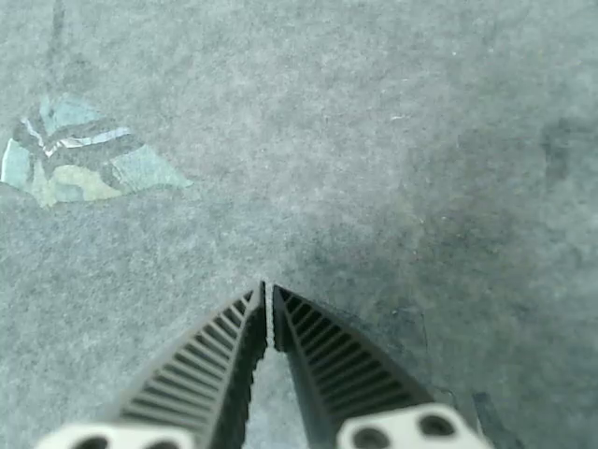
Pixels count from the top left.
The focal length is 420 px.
Where along the depth axis is the surface at [366, 251], counting from the camera?
It's 15 cm away.
Estimate the true distance between the surface at [282, 102] and the surface at [256, 66].
Estimated: 2 cm.
So is the surface at [480, 82] further from the camera than 7.6 cm, would you say?
yes
Which of these is closer to the viewer: the surface at [282, 102] or the surface at [540, 135]?
That's the surface at [540, 135].
Range to the surface at [256, 66]?
About 18 cm from the camera.
What distance separates the surface at [540, 135] from the surface at [148, 150]?
Around 16 cm, point to point.
How far off is the surface at [148, 150] from whoever took this picture?
It's about 18 cm away.
Determine the distance from the surface at [480, 82] to the surface at [65, 325].
Roughly 19 cm in a straight line.
